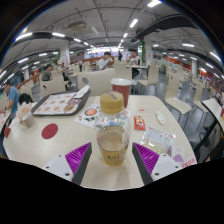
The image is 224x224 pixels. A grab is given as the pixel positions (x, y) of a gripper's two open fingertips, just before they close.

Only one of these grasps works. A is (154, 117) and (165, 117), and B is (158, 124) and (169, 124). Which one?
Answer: A

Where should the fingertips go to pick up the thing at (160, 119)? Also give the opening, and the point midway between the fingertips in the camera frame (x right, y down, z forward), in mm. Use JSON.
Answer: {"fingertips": [[153, 117], [166, 117]], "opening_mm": 68, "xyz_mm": [211, 24, 343]}

